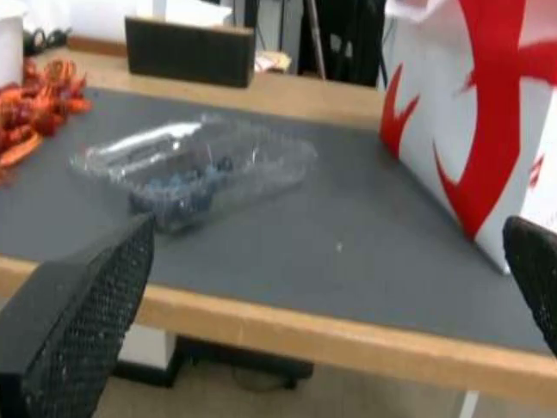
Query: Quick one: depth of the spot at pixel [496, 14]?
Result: 36.1 centimetres
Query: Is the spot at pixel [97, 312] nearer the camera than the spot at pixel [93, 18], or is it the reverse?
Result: the spot at pixel [97, 312]
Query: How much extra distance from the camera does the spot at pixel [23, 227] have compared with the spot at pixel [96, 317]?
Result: 28.3 centimetres
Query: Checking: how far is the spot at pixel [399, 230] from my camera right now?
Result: 42.2 centimetres
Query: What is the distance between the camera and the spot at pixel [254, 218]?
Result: 41.7 centimetres
